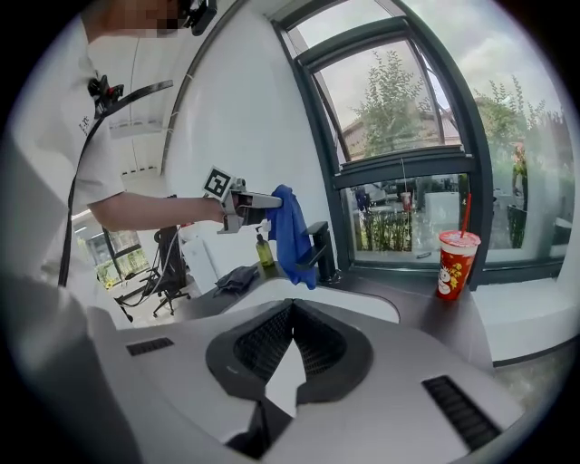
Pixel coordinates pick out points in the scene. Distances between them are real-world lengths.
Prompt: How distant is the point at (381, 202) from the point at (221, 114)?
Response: 49.0in

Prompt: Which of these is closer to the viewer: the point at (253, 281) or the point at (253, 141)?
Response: the point at (253, 281)

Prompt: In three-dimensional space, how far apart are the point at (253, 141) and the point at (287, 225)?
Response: 24.1in

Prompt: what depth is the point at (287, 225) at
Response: 12.9in

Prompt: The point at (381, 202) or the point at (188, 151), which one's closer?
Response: the point at (381, 202)

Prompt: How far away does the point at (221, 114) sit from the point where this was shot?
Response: 28.4in

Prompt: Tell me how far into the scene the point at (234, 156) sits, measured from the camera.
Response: 30.4in

